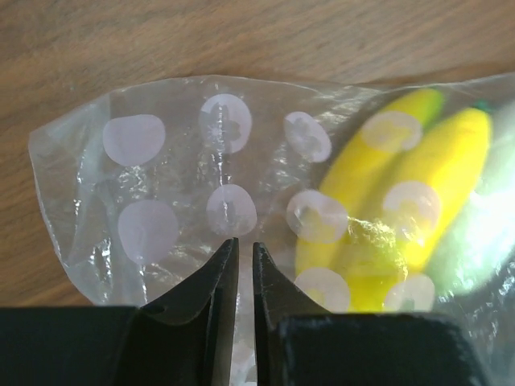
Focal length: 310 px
<question>Looking at this picture, how long is the banana near <401, 225>?</question>
<answer>0.120 meters.</answer>
<question>Need depth of the banana near <401, 225> from the camera.</question>
<answer>0.158 meters.</answer>
<question>The banana near <401, 225>: how wide?</question>
<answer>0.039 meters.</answer>
